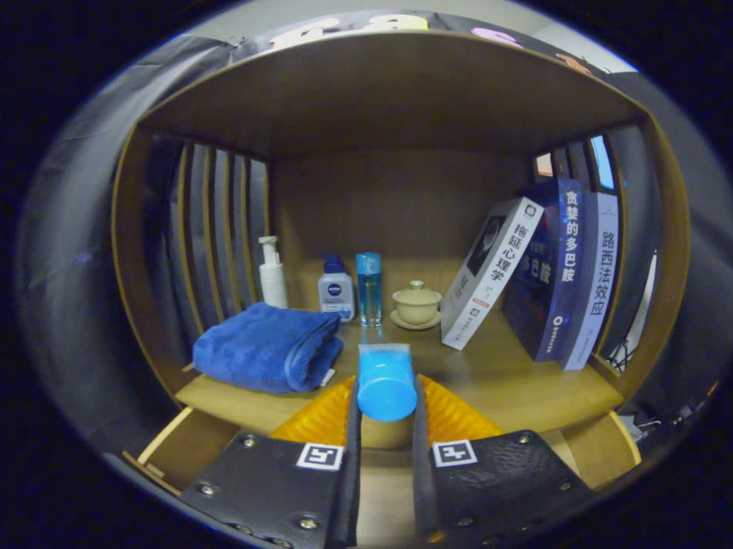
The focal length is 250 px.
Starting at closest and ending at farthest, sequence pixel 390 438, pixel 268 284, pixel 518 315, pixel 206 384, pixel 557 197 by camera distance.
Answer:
pixel 390 438 → pixel 557 197 → pixel 206 384 → pixel 518 315 → pixel 268 284

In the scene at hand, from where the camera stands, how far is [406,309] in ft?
1.28

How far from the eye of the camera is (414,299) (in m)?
0.39

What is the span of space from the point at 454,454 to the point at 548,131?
1.428ft

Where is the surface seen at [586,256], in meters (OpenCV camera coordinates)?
(0.249, -0.028, 0.203)

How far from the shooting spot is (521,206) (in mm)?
264

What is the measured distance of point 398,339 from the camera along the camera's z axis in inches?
14.87

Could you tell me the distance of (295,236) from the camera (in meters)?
0.49

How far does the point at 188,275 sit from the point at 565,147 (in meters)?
0.60

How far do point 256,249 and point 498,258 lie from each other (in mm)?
395

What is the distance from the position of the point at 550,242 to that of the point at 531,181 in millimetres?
255

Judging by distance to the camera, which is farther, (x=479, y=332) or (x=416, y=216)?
(x=416, y=216)

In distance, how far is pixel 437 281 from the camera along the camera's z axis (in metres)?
0.48

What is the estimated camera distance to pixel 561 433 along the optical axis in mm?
136

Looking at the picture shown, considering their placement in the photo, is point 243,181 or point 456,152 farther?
point 456,152

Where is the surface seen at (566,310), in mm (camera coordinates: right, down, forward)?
(244, 49, 233)

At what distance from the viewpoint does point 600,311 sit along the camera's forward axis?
193mm

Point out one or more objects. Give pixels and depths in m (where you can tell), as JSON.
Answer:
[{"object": "wooden top board", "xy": [389, 92]}, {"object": "tall clear blue bottle", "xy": [368, 288]}, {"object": "white pump bottle", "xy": [272, 272], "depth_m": 0.404}, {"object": "countertop", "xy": [504, 380], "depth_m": 0.242}, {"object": "open drawer", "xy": [198, 446]}, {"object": "beige lidded cup", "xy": [417, 302], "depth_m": 0.381}]
